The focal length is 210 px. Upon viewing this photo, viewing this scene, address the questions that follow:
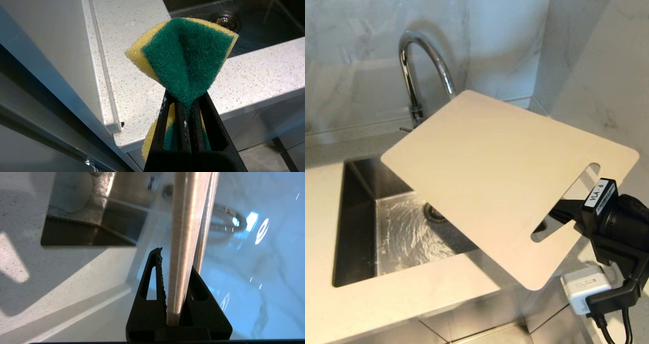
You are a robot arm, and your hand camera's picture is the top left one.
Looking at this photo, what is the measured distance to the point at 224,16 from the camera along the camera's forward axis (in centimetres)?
75.9

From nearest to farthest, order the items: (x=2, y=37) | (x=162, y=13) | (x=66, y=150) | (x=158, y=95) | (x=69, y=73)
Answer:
(x=2, y=37) < (x=69, y=73) < (x=66, y=150) < (x=158, y=95) < (x=162, y=13)

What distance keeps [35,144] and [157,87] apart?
20.5 cm

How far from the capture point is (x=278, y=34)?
69.5 cm

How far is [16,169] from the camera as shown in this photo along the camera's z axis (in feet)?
0.571

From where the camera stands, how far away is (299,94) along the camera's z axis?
1.168 feet

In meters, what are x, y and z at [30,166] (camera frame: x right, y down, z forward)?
(-0.110, 0.073, 0.191)

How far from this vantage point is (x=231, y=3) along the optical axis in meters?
0.786

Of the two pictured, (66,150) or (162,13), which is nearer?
(66,150)

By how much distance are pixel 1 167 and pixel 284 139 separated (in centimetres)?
111.6

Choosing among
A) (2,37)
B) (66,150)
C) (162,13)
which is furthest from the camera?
(162,13)

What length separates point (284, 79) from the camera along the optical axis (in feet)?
1.150

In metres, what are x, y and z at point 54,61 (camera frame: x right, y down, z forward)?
(-0.080, -0.020, 0.178)

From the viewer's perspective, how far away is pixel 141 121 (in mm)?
335

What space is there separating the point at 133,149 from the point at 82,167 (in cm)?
8.1

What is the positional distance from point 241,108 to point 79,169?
267mm

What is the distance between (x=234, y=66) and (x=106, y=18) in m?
0.286

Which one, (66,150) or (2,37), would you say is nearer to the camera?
(2,37)

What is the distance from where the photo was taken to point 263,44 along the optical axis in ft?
2.227

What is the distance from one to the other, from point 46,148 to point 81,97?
2.62 inches

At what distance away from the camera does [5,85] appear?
175 millimetres

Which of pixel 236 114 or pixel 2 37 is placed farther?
pixel 236 114

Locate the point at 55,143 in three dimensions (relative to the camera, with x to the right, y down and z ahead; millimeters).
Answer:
(-114, 68, 249)
